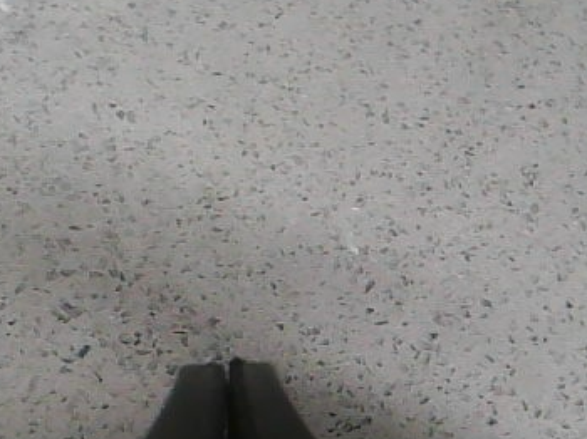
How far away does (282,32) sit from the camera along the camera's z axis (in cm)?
27.9

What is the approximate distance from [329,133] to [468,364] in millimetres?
82

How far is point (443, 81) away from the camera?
0.28 m

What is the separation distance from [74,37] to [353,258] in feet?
0.39

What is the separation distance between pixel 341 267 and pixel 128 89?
0.09m

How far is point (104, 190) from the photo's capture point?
0.24 meters

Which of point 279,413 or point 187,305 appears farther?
point 187,305

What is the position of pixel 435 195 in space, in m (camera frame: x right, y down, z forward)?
(0.042, -0.007, 0.252)

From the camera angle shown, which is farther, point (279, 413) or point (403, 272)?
point (403, 272)

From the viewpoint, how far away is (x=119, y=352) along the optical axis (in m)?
0.21

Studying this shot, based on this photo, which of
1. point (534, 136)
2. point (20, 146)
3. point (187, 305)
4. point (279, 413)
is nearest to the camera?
point (279, 413)

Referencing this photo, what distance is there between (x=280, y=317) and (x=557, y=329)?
75mm

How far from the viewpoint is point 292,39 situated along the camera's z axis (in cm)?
27.9

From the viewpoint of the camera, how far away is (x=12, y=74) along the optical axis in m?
0.26

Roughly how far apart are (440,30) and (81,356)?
16.3 centimetres

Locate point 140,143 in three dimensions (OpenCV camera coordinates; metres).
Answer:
(-0.047, -0.023, 0.249)

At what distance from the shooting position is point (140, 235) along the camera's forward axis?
0.23m

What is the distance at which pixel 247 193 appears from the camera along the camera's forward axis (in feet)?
0.80

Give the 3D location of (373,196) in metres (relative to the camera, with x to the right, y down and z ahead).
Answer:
(0.024, -0.007, 0.249)

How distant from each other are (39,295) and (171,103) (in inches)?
2.99

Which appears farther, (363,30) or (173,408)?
(363,30)

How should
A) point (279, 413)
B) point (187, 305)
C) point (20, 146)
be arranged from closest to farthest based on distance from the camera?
1. point (279, 413)
2. point (187, 305)
3. point (20, 146)

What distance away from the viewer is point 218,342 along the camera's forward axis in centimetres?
21.8
